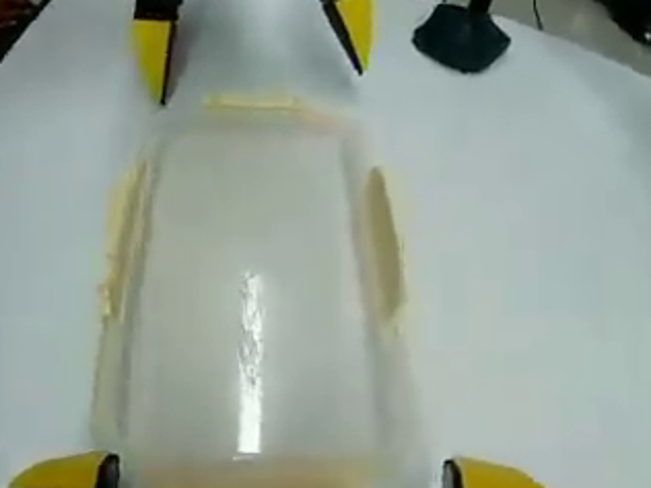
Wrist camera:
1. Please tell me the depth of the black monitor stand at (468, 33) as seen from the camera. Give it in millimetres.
About 286 mm.
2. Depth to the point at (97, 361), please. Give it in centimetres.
About 14.3 cm.
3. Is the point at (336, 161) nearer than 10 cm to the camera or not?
No.
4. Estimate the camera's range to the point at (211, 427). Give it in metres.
About 0.140 m.
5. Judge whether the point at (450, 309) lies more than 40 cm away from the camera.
No.
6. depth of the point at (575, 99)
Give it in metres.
About 0.326 m.
